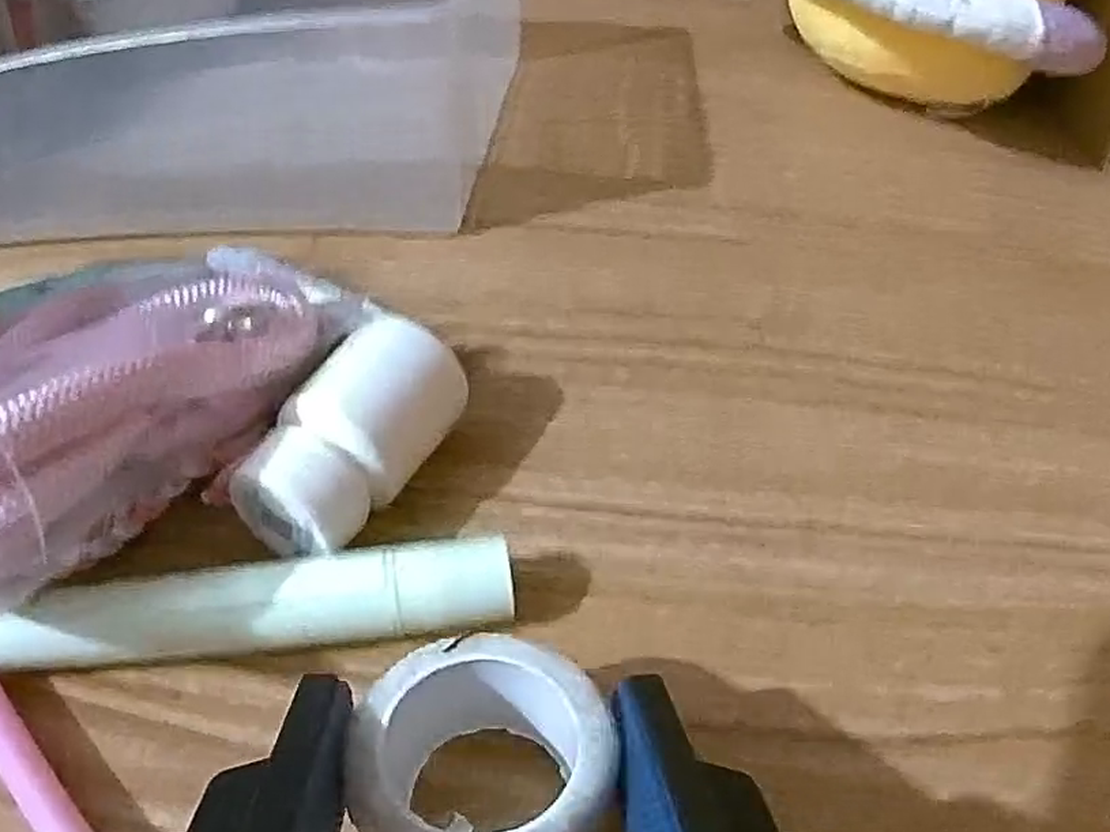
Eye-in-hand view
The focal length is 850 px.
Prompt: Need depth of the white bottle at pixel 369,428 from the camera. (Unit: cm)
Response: ~16.0 cm

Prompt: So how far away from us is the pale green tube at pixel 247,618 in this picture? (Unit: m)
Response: ~0.148 m

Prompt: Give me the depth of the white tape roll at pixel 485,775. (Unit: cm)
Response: ~13.7 cm

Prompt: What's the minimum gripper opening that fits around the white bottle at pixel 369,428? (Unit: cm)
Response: ~2.7 cm

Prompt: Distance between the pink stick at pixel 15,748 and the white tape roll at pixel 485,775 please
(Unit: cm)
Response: ~8.5 cm

